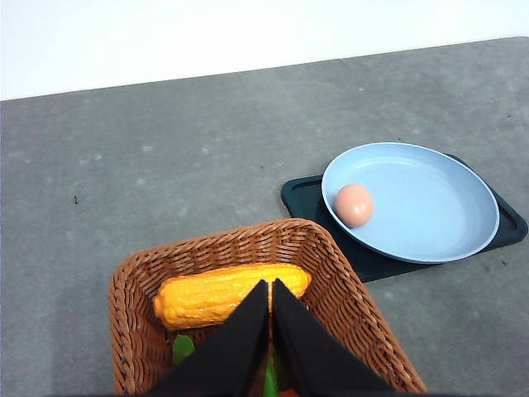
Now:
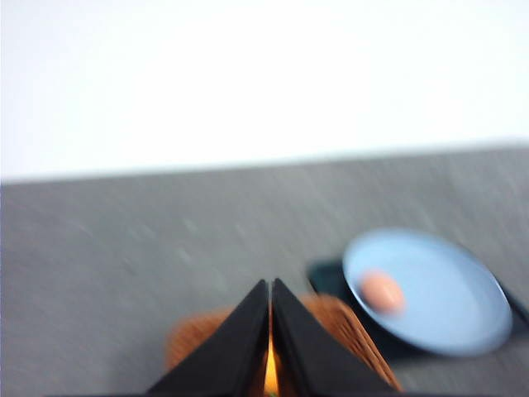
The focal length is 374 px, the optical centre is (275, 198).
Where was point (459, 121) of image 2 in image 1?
[453, 12]
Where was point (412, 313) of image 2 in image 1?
[392, 227]
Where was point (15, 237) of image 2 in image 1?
out of view
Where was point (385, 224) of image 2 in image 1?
[366, 134]
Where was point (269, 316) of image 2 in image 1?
on the gripper
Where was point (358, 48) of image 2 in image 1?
out of view
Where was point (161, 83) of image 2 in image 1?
out of view
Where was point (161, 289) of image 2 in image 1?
[113, 219]
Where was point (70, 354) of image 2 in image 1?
[11, 296]
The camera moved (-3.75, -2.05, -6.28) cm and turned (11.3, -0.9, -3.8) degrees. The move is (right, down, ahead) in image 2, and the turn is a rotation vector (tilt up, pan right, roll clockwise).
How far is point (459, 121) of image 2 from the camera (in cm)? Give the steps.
Same point in image 1: (453, 12)
Lens distortion: small
Corrected for the turn = (453, 12) rotated by (-11.3, 0.9, 3.8) degrees = (456, 107)
Disparity in y = 107 − 121 = -14 px
Pixels from centre = 107 − 198 = -91 px
Depth = (focal length × move down − pixels from centre × move ahead) ÷ disparity = (374 × (-2.05) − (-91) × (-6.28)) ÷ (-14) = (-766.7 − 571.48) ÷ (-14) = -1338.18 ÷ (-14) = 95.6 cm
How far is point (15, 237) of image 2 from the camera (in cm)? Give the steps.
Same point in image 1: out of view, so can't triangulate
Depth by eye ≈ 56.2 cm
